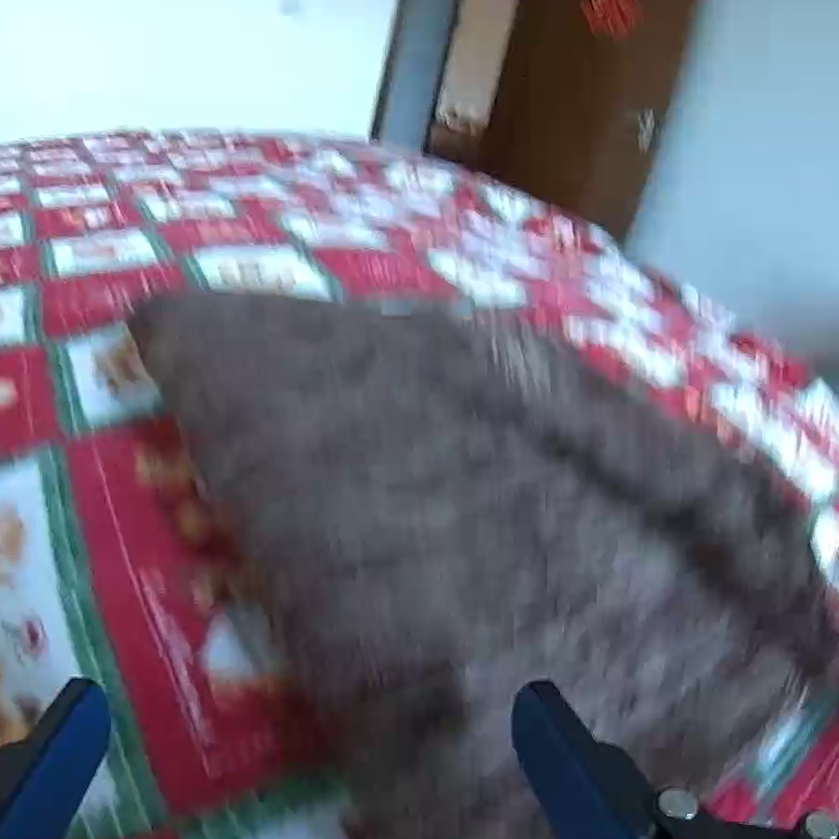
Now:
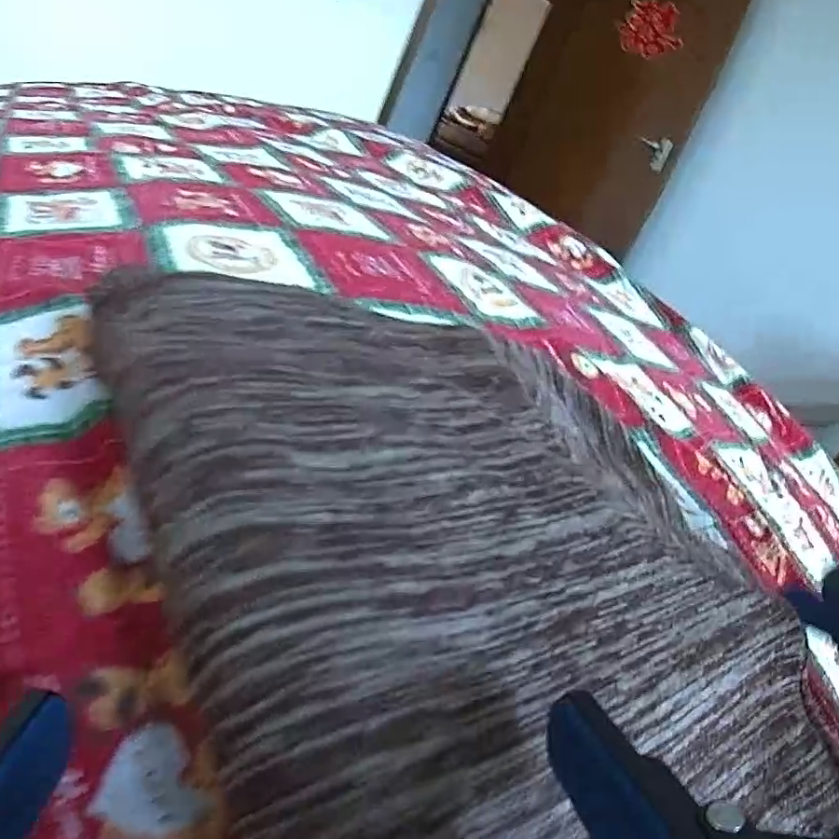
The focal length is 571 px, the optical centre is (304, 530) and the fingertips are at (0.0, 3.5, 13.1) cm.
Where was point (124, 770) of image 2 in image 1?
[225, 638]
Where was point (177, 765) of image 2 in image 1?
[267, 633]
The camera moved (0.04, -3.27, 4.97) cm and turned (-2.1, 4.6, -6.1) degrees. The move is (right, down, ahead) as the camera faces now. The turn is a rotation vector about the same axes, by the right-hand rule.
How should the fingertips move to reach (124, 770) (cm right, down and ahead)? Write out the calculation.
Same point in image 1: (225, 638)
Lens distortion: too large to triangulate
Depth ~ 12.1 cm
Right of the camera ~ -4.2 cm
Down from the camera ~ 5.6 cm
From the fingertips = (right, down, depth) - fingertips = (-4.2, 5.6, 12.1) - (0.0, 3.5, 13.1) = (-4.2, 2.1, -1.0) cm
Is that point where the fingertips would close? no
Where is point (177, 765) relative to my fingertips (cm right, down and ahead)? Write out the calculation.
Same point in image 1: (267, 633)
Lens distortion: too large to triangulate
Depth ~ 12.6 cm
Right of the camera ~ -3.0 cm
Down from the camera ~ 5.6 cm
From the fingertips = (right, down, depth) - fingertips = (-3.0, 5.6, 12.6) - (0.0, 3.5, 13.1) = (-3.0, 2.1, -0.5) cm
Is that point where the fingertips would close? no
